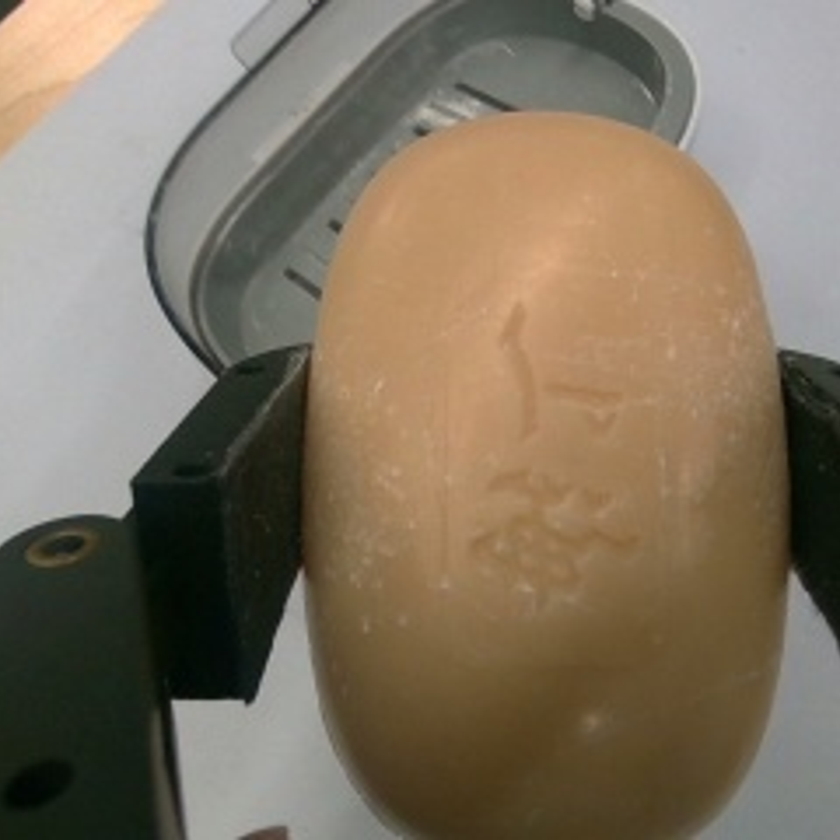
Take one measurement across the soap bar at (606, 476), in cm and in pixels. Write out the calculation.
Real span ≈ 5.6 cm
Edge pixels: (306, 476), (785, 476)
Span in pixels = 785 - 306 = 479 px
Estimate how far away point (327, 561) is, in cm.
8.4
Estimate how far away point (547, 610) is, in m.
0.07
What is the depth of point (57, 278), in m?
0.22
